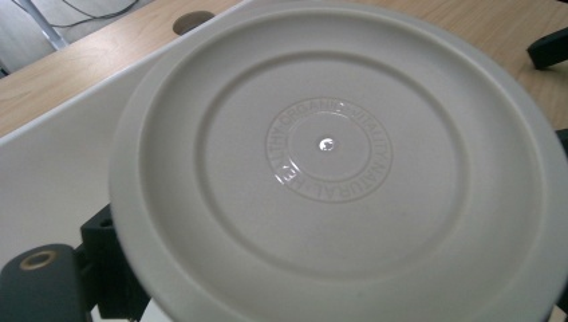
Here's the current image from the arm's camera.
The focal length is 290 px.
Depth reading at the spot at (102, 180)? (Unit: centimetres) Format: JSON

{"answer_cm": 15.3}

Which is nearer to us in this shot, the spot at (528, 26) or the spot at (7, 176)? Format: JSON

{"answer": "spot at (7, 176)"}

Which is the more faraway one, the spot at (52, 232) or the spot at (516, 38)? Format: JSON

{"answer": "spot at (516, 38)"}

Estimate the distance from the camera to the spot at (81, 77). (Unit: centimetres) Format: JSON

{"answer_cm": 29.0}

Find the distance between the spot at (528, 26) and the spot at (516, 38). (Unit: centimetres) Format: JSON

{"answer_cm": 2.4}

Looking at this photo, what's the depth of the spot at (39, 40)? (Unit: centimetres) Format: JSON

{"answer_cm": 142.7}

